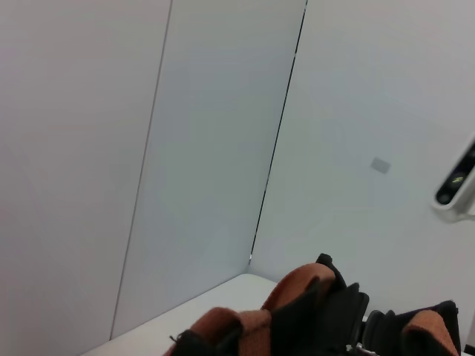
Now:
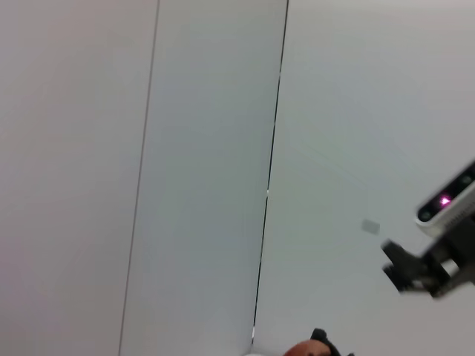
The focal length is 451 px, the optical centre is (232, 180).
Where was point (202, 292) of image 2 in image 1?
[207, 212]
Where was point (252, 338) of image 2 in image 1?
[250, 260]
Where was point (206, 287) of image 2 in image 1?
[211, 208]
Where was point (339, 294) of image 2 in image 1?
[339, 228]
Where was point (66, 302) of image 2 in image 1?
[77, 206]
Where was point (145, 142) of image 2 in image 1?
[164, 52]
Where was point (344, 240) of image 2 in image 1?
[352, 177]
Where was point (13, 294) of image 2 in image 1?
[27, 192]
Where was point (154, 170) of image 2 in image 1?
[171, 84]
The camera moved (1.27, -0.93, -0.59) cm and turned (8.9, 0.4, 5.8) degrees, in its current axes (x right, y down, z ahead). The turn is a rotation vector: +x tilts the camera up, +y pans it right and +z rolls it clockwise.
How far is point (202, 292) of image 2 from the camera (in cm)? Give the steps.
In image 1: (207, 212)
Lens distortion: small
Corrected for the turn = (207, 212) rotated by (-8.9, -0.4, -5.8) degrees = (210, 286)
Disparity in x = 210 − 202 = 8 px, too small to triangulate
Depth ≈ 69.7 cm
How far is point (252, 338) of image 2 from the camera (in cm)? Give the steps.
In image 1: (250, 260)
Lens distortion: small
Corrected for the turn = (250, 260) rotated by (-8.9, -0.4, -5.8) degrees = (259, 333)
Disparity in x = 259 − 252 = 7 px, too small to triangulate
Depth ≈ 89.3 cm
